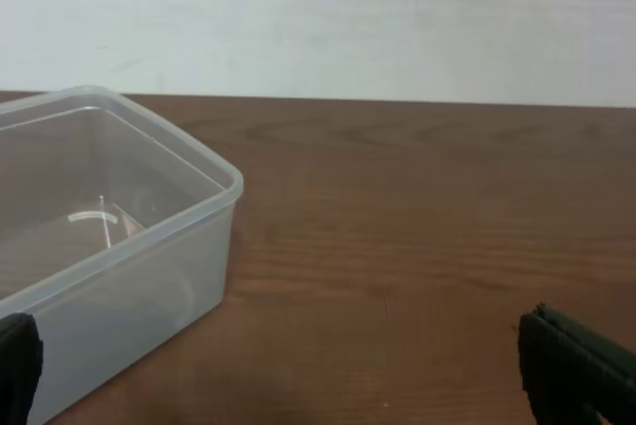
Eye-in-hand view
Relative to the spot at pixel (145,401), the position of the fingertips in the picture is higher.
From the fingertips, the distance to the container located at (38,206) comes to 33.1 cm.
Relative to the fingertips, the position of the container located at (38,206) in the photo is higher.
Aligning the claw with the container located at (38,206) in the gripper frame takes 19.9 cm left and 11.4 cm down.
